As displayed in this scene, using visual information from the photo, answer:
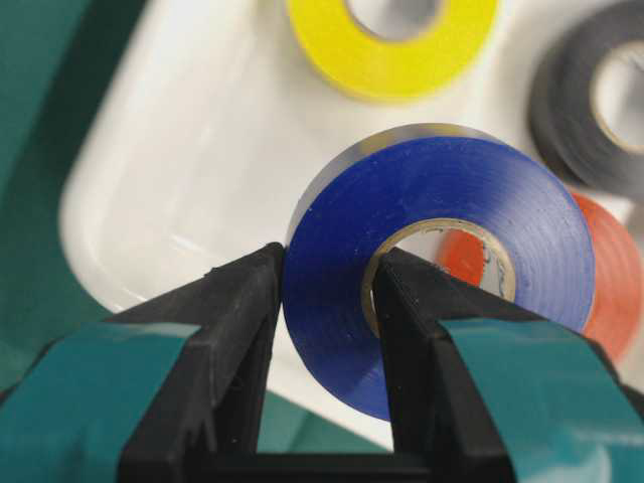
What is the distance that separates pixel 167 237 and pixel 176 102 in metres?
0.052

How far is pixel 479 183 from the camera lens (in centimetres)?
12.1

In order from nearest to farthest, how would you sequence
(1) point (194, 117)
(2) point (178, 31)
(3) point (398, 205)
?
(3) point (398, 205)
(2) point (178, 31)
(1) point (194, 117)

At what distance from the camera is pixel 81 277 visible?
0.682 ft

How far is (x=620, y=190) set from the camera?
0.737 ft

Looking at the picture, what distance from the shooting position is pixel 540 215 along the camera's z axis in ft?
0.403

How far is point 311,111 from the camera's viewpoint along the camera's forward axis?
24.0 centimetres

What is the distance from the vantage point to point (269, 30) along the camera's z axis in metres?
0.239

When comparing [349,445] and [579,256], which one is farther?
[349,445]

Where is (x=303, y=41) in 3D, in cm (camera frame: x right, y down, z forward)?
(-0.3, -6.8, 22.3)

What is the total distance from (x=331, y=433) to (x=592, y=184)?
0.135 meters

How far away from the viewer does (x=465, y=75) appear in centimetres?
24.0

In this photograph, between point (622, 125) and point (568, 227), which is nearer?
point (568, 227)

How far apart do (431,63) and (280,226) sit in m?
0.080

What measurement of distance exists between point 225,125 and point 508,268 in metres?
0.144

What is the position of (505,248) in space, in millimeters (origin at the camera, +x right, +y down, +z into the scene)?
(38, 2, 125)

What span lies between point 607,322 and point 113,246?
163 millimetres

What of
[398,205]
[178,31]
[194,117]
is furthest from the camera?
[194,117]

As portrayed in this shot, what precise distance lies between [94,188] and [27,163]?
63 mm

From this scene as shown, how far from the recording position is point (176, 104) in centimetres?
22.3

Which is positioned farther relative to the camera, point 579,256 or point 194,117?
point 194,117

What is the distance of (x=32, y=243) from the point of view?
24.9 centimetres

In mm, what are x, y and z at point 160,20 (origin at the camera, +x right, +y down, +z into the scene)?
(-47, -67, 198)
